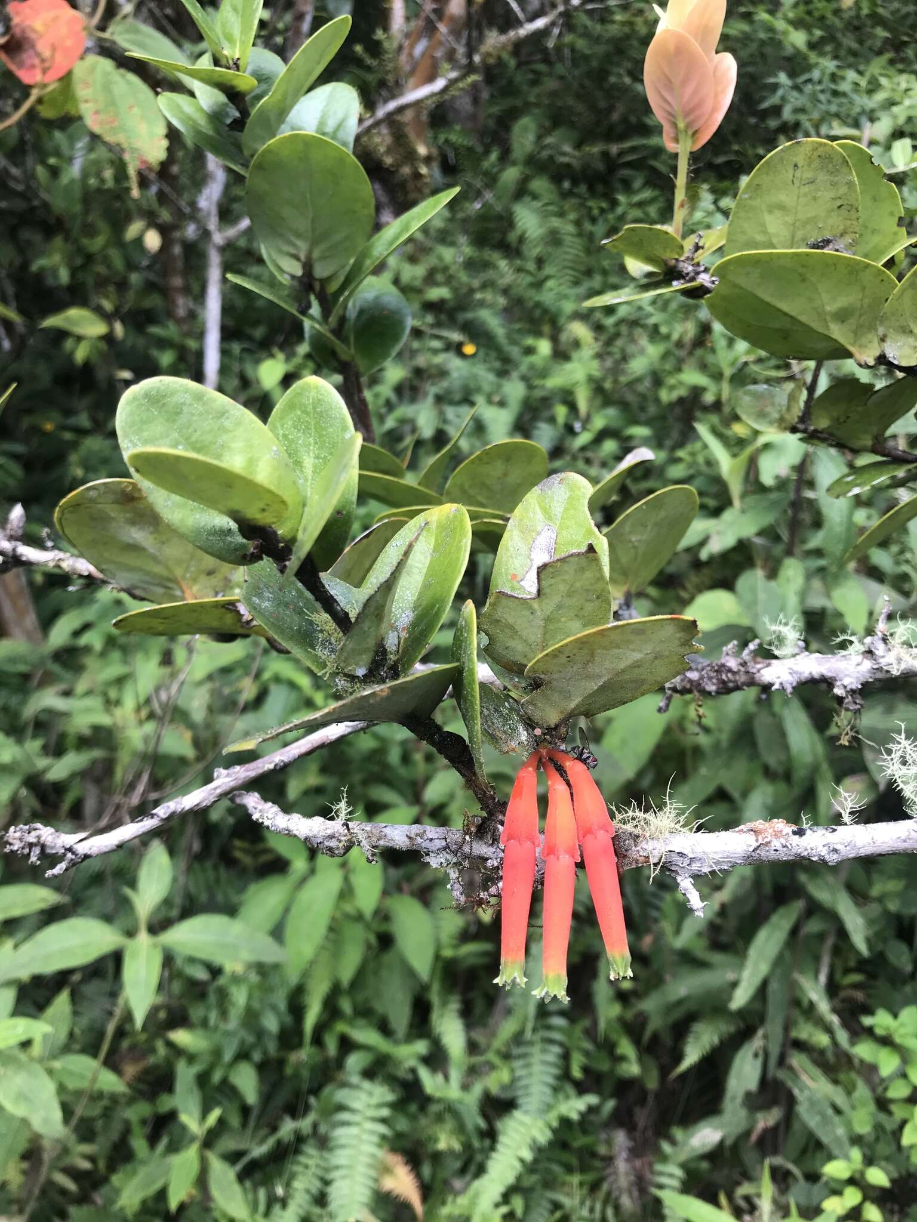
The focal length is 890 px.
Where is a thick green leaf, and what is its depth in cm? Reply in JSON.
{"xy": [371, 706], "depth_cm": 18.2}
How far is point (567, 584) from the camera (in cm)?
18.8
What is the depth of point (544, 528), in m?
0.212
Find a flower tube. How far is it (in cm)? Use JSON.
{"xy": [557, 885], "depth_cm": 19.7}
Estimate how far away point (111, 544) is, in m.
0.265
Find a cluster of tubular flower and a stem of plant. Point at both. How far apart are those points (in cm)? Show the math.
Cluster of tubular flower: at (559, 870), depth ≈ 19.8 cm
Stem of plant: at (681, 181), depth ≈ 27.5 cm
Offset across the image ≈ 19.5 cm
Depth offset = 27.5 - 19.8 = 7.7 cm
Distance = sqrt(offset across the image^2 + depth offset^2) = sqrt(19.5^2 + 7.7^2) = 21.0 cm
